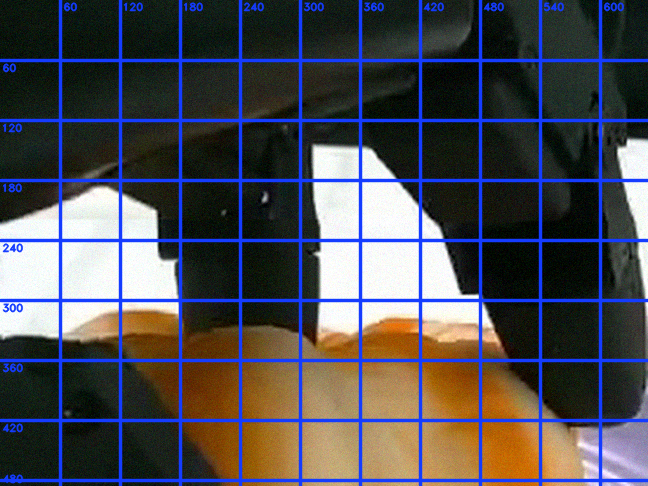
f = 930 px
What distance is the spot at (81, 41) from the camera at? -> Depth: 65 millimeters.
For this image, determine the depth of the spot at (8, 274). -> Estimated at 367 millimeters.
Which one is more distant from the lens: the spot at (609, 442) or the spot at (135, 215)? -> The spot at (135, 215), it's more distant.
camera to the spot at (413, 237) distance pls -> Its depth is about 389 millimeters.
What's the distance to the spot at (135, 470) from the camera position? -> Around 91 millimeters.
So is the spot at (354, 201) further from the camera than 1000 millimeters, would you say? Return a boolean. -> false
